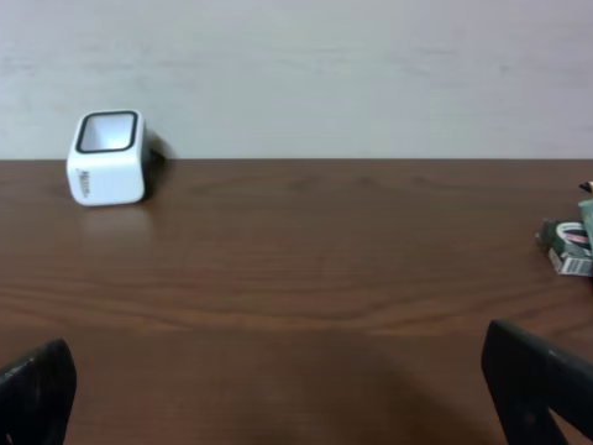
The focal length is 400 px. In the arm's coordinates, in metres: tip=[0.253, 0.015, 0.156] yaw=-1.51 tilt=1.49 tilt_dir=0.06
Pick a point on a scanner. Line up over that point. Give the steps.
Scanner: pixel (108, 157)
Going straight down, the gripper lands: below the picture
Error right in the picture ≈ -0.191 m
Error up in the picture ≈ 0.376 m
Picture right, in the arm's axes = (cos(yaw), sin(yaw)) = (cos(-1.51), sin(-1.51)) = (0.061, -0.998)
Picture up, in the arm's axes = (-sin(yaw), cos(yaw)) = (0.998, 0.061)
Move = error right · picture right + error up · picture up = -0.191 · (0.061, -0.998) + 0.376 · (0.998, 0.061) = (0.364, 0.214) m
New position = tip + move = (0.253, 0.015) + (0.364, 0.214) = (0.617, 0.229) m
Length of the move = √(0.364² + 0.214²) = 0.422 m
Lined up already (within 0.02 m)? 0.422 ≥ 0.02, so no
